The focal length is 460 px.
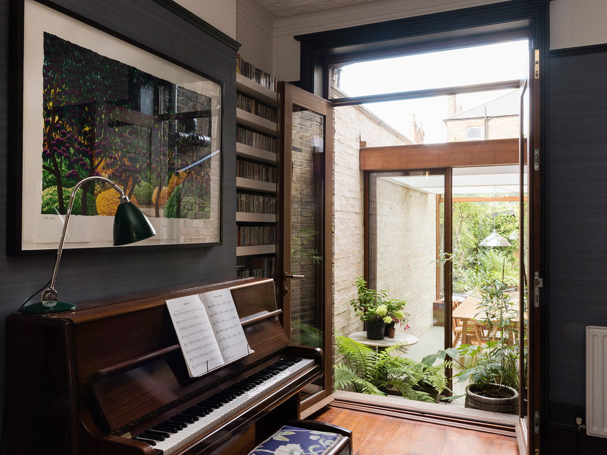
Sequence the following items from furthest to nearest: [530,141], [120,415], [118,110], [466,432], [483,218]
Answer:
[483,218], [466,432], [530,141], [118,110], [120,415]

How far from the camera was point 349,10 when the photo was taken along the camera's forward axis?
3317 millimetres

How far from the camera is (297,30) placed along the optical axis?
3.49 metres

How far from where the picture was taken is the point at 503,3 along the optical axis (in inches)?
115

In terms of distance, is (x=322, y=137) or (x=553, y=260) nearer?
(x=553, y=260)

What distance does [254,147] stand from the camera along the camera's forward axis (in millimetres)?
3024

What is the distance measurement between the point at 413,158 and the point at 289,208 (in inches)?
97.9

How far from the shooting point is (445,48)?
3.32 meters

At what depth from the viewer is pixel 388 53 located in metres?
3.45

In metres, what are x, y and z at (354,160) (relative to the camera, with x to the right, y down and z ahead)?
(0.57, -0.74, 5.06)

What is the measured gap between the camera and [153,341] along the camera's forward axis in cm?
160

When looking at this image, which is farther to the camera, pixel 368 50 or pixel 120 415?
pixel 368 50

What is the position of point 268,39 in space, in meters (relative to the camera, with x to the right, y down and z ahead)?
(-0.27, -1.44, 3.50)

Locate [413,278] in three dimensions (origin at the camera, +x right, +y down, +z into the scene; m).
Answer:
(1.26, 0.59, 5.26)

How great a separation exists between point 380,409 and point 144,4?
297 centimetres

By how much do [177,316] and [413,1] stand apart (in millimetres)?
2668

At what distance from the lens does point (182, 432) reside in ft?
4.68

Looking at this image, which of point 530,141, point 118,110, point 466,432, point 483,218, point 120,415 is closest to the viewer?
point 120,415

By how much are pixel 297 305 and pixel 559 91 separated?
213 cm

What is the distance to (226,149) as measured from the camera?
2.59 metres

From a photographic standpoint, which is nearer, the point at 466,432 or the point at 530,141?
the point at 530,141

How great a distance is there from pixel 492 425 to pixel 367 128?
3.22 meters

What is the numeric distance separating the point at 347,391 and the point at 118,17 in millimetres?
3380
